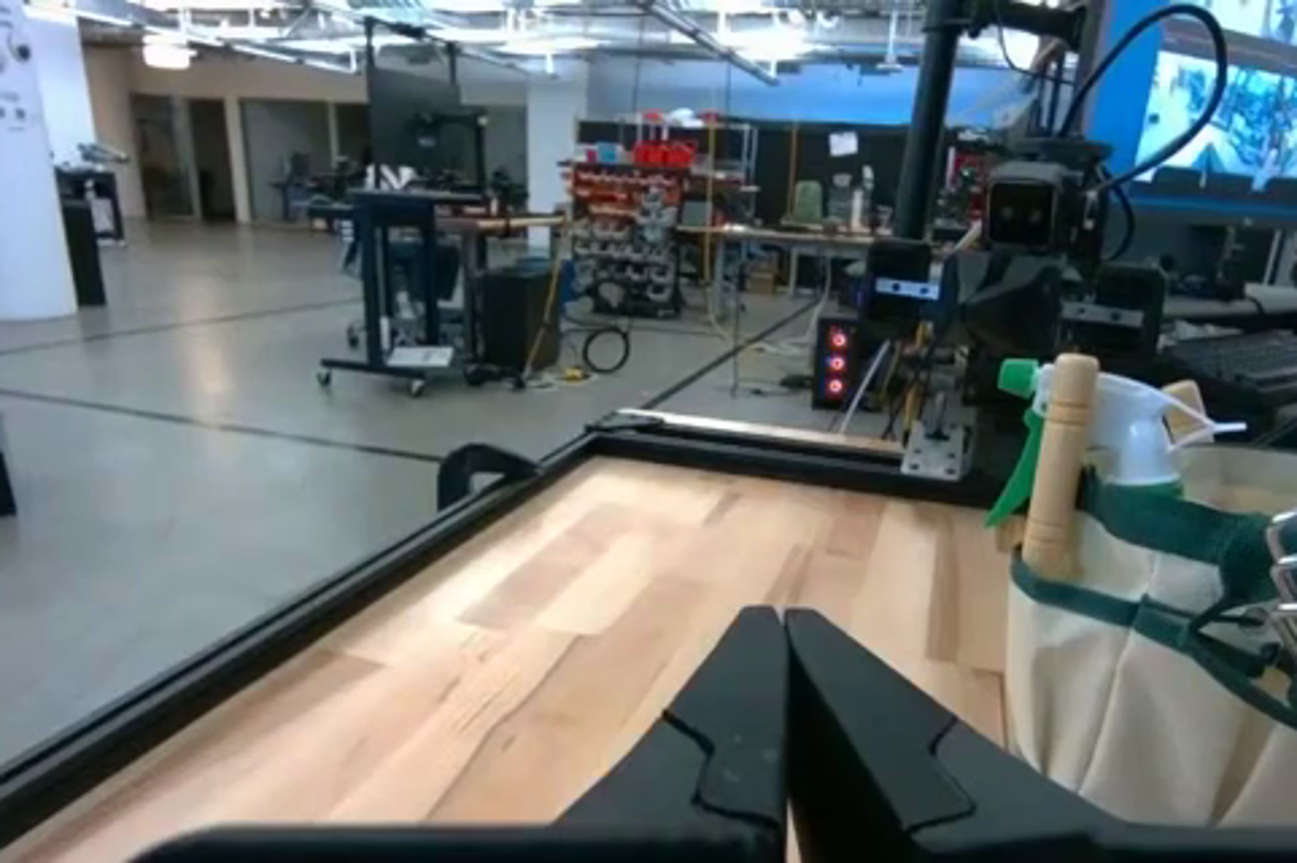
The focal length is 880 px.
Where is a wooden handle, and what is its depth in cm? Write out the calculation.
Position in the image: (1069, 457)
Edges: (1042, 572), (1079, 356)
Size in the image = sqrt((1079 - 1042)^2 + (572 - 356)^2) = 219 px
Physical size: about 8.2 cm
Distance from the camera = focal length * physical size / size in the image = 880 * 8.2 / 219 = 32.9 cm
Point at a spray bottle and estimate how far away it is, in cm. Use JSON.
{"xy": [1131, 432], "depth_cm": 31.9}
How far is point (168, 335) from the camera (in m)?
3.600
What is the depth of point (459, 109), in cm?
390.3
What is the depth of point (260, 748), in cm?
31.9
